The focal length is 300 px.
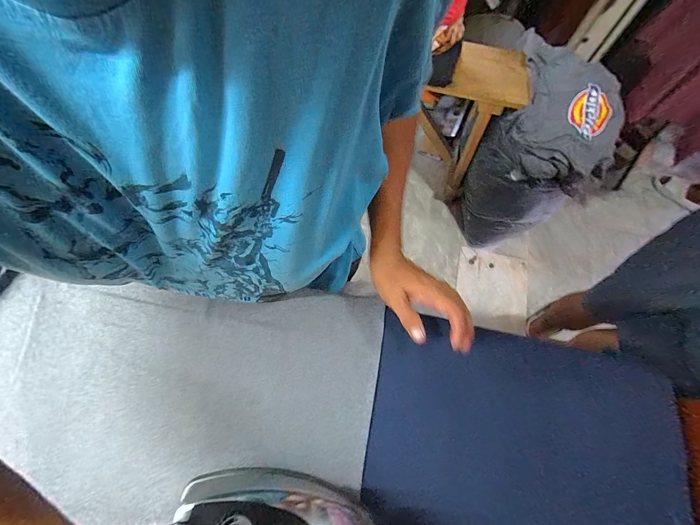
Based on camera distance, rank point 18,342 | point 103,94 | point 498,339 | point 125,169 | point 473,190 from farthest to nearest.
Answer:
point 473,190, point 498,339, point 18,342, point 125,169, point 103,94

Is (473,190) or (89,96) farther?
(473,190)

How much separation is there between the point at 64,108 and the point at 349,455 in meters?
0.362

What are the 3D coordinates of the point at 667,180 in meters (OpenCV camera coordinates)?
(1.754, -0.452, 1.650)

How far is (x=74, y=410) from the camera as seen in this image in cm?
33.5

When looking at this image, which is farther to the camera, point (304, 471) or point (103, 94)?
point (304, 471)

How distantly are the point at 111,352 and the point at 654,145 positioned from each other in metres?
2.807

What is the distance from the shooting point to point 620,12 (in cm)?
117.7

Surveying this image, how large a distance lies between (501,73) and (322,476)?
134.0cm

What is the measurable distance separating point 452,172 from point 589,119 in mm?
518

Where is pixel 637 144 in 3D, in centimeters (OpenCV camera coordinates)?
(156.2, -64.2, 162.3)

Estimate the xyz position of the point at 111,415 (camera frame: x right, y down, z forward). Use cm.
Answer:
(-26.7, 17.1, 33.5)

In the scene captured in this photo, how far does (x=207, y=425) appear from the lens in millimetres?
335

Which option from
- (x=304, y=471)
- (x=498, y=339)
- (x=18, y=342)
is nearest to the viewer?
(x=304, y=471)

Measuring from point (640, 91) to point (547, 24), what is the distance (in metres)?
0.485

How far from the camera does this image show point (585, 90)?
112.6cm

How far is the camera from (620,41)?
4.041 ft

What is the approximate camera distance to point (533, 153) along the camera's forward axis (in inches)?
41.50

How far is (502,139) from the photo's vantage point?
1.104m

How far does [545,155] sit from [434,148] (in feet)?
1.843

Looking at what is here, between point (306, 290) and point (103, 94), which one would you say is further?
point (306, 290)

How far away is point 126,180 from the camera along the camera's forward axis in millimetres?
173

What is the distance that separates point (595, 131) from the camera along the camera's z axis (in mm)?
1070
